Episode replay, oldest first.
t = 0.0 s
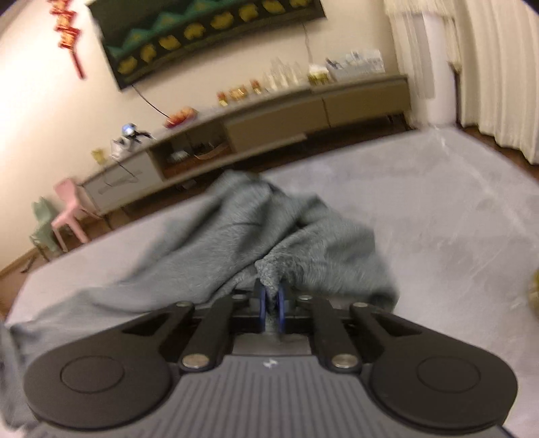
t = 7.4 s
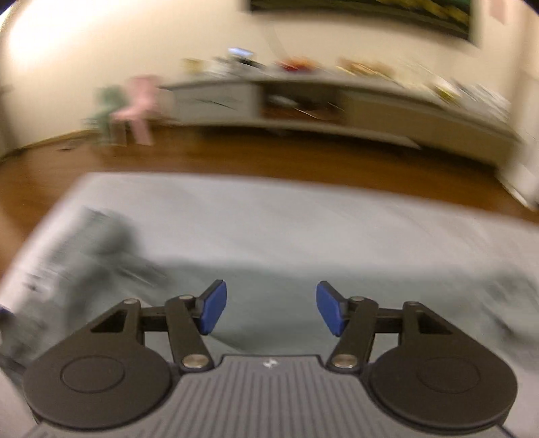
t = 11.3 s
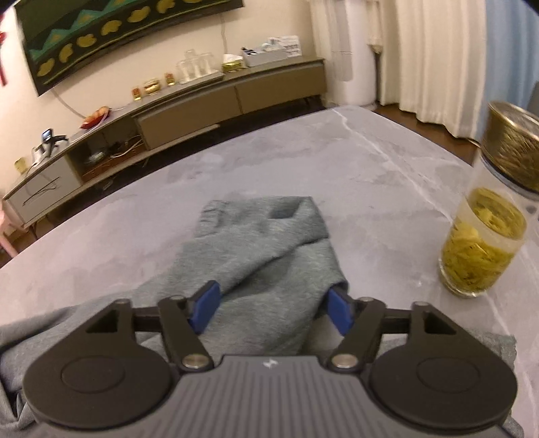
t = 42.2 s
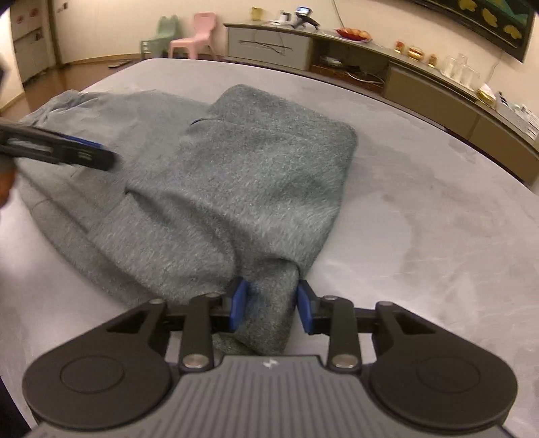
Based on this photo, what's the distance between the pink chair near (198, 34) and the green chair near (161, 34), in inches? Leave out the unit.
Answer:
19.6
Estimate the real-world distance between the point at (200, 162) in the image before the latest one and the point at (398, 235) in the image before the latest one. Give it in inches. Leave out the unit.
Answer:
13.4
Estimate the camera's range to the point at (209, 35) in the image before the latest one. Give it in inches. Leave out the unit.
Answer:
48.8
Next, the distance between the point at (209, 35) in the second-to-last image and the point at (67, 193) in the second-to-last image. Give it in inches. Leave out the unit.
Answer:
53.8
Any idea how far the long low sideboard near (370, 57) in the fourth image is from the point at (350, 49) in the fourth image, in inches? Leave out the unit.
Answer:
5.7
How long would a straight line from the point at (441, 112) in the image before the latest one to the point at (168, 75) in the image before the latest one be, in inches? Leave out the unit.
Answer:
70.4
